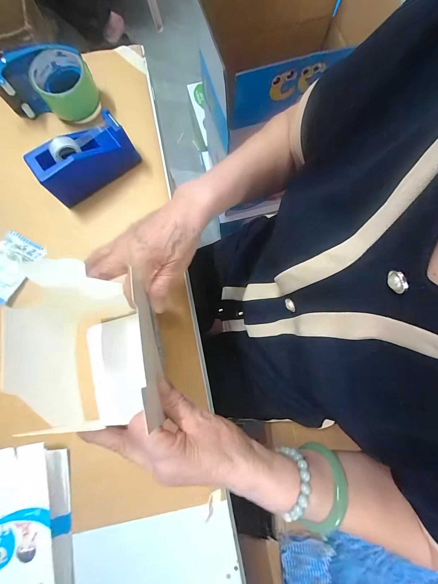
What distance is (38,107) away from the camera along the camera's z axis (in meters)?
0.440

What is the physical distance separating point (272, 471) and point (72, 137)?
1.628ft

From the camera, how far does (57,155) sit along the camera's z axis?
0.355m

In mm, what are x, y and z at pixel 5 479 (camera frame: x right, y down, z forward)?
(-270, 237, 309)

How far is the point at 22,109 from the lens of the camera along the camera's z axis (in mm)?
434

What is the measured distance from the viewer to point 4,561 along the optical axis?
0.293 m

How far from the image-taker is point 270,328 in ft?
1.099

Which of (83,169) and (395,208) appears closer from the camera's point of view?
(395,208)

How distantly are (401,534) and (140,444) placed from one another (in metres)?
0.262

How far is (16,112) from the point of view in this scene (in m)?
0.437

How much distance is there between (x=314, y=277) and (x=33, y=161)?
41.6cm

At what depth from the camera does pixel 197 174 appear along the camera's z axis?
46.47 inches

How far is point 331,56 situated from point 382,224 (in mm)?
399

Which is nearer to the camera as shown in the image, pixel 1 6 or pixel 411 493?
pixel 411 493

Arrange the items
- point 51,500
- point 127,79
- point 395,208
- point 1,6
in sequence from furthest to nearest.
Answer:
point 1,6
point 127,79
point 51,500
point 395,208

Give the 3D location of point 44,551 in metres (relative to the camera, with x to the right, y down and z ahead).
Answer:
(-0.212, 0.316, 0.297)

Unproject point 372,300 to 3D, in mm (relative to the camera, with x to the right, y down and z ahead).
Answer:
(125, 7, 198)

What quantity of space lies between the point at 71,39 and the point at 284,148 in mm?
1521

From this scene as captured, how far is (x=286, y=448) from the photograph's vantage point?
0.265 metres

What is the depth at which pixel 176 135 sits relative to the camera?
3.798 feet

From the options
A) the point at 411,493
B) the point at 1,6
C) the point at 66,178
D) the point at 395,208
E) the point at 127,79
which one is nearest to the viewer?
the point at 395,208

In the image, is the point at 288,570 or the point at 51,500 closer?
the point at 51,500

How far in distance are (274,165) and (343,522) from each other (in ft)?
1.319
